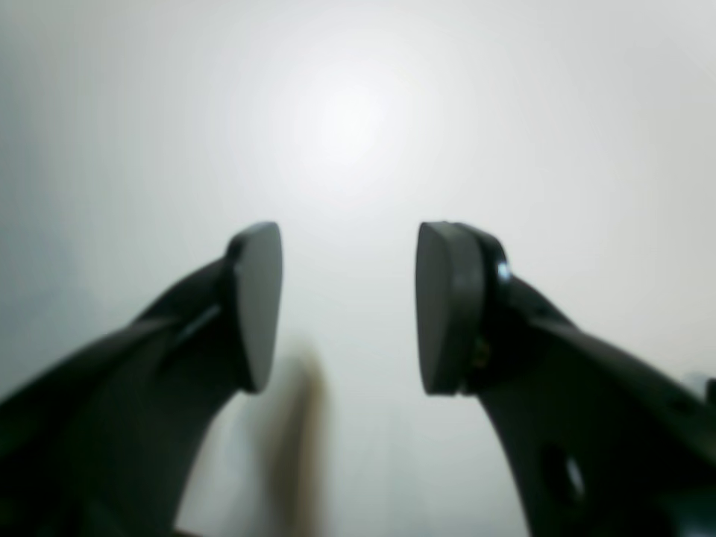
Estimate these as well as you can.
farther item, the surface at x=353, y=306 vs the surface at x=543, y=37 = surface at x=543, y=37
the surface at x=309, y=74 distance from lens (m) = 0.200
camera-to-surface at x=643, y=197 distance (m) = 0.237
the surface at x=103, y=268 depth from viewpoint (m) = 0.175
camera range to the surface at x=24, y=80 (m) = 0.176
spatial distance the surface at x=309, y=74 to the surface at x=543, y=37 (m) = 0.138
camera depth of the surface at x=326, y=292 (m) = 0.193
